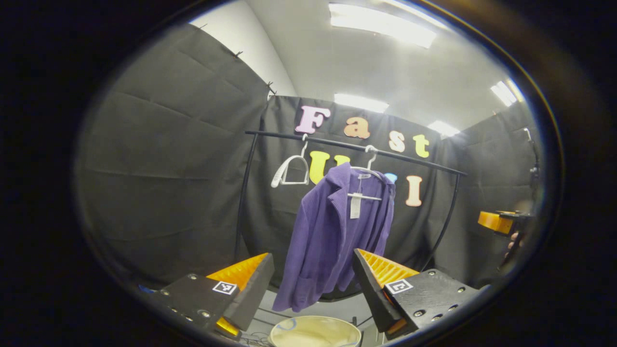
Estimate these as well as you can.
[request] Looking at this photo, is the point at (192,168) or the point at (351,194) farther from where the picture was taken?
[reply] point at (192,168)
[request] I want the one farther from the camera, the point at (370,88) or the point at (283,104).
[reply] point at (370,88)
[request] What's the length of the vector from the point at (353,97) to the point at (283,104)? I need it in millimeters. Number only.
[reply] 2283
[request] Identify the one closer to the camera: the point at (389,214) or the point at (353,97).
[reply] point at (389,214)
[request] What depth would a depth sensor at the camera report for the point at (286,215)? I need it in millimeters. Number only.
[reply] 1175
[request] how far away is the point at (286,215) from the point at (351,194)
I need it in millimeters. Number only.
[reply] 816
